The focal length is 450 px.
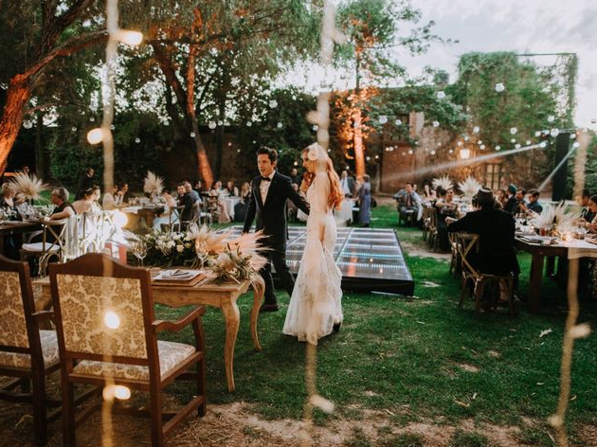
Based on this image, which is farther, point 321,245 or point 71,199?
point 71,199

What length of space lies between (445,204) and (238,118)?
13.1 meters

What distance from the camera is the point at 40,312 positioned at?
246 cm

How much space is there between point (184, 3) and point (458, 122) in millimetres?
15377

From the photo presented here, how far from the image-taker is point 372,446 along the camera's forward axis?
253 cm

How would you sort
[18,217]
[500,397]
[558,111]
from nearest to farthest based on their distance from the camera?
[500,397], [18,217], [558,111]

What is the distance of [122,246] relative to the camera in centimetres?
398

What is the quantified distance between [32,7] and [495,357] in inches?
337

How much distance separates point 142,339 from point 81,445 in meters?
0.82

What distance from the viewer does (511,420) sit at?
2814 millimetres

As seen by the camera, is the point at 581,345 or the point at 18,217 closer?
the point at 581,345

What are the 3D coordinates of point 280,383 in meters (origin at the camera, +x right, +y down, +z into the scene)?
(-0.13, 1.16, 3.27)

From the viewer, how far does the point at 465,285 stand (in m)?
5.09

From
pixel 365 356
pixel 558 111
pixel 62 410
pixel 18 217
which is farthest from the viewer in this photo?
pixel 558 111

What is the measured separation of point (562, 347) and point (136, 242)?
148 inches

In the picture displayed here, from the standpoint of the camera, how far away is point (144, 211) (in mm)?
9947

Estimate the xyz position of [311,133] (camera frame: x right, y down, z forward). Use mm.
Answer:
(575, -4075, 20362)

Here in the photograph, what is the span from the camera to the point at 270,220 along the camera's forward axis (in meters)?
4.58

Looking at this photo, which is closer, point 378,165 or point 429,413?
point 429,413

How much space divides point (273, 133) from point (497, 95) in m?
10.4

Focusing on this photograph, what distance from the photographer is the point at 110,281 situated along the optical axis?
221cm

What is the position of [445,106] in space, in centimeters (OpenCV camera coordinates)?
(638, -507, 1961)

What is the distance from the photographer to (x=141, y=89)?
16915 millimetres
